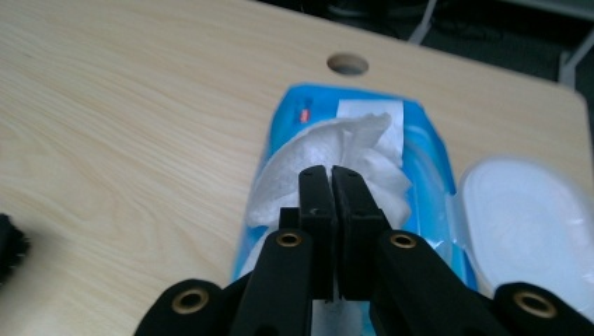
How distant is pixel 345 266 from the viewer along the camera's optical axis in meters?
0.075

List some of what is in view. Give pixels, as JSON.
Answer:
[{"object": "white wipe", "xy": [336, 150]}]

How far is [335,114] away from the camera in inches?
7.76

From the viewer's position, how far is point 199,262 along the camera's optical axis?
0.207 m

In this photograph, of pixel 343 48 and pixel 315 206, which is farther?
pixel 343 48

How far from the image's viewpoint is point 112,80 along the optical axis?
0.331 m

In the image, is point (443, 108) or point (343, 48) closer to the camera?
point (443, 108)

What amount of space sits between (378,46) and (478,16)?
1.414 m

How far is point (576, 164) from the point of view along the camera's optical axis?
0.271 meters

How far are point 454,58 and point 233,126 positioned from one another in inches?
11.33

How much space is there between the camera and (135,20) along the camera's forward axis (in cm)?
41.7

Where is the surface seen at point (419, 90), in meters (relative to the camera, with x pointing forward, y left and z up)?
(0.334, -0.135, 0.085)

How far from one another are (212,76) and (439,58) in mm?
276

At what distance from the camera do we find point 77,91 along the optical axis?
0.318 meters

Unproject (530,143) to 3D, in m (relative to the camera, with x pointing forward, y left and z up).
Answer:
(0.286, -0.221, 0.023)

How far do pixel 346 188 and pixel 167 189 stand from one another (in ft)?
0.639

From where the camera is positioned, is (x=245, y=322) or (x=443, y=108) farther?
(x=443, y=108)

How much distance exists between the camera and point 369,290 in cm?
7.5
